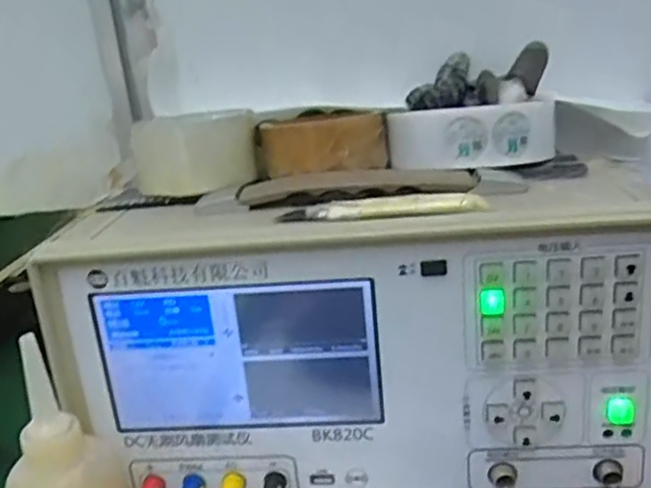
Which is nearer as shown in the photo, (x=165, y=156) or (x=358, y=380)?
(x=358, y=380)

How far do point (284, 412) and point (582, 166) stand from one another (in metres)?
0.233

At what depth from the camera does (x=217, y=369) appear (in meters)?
0.382

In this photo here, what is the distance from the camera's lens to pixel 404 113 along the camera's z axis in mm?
442

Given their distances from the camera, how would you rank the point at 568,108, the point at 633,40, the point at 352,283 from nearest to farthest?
the point at 352,283, the point at 633,40, the point at 568,108

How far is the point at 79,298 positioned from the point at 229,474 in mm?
137

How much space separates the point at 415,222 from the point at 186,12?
31.5 cm

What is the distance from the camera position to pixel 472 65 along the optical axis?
1.562 ft

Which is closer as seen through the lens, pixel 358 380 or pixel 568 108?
pixel 358 380

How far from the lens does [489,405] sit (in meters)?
0.374

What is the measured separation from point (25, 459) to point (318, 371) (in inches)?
6.22

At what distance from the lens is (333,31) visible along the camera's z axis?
18.71 inches

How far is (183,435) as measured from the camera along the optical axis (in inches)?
15.66

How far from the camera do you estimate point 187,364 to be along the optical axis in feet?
1.257

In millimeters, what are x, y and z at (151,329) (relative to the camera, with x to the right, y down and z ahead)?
(-98, 48, 378)

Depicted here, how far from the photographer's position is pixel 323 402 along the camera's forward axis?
385 mm

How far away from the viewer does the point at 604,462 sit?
38.1 cm

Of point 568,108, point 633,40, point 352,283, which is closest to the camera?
point 352,283

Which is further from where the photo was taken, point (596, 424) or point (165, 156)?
point (165, 156)

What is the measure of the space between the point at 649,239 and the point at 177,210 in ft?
0.877

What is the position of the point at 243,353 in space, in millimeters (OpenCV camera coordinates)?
(-46, 62, 379)

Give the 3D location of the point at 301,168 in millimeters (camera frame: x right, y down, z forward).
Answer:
(-15, -49, 431)

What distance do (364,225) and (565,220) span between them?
100mm
